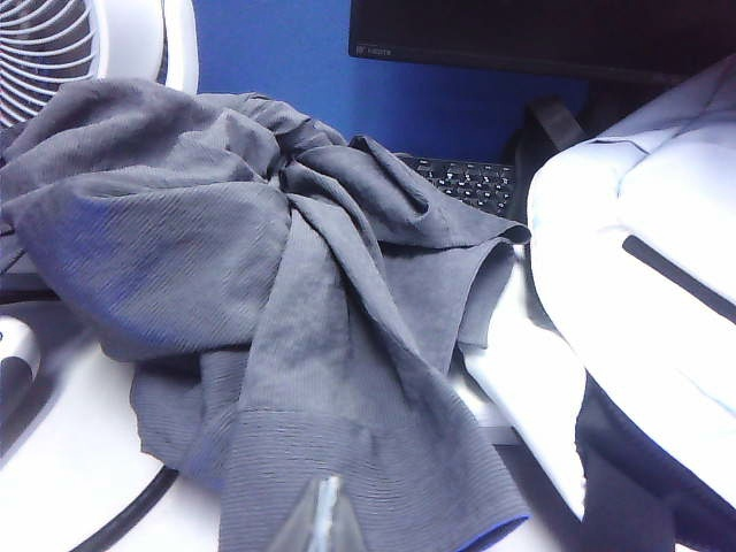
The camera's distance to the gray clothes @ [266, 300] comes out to 26 centimeters.
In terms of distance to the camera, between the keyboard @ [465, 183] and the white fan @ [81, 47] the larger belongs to the keyboard.
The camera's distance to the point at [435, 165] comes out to 58 centimeters.
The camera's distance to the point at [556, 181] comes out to 33 centimeters.
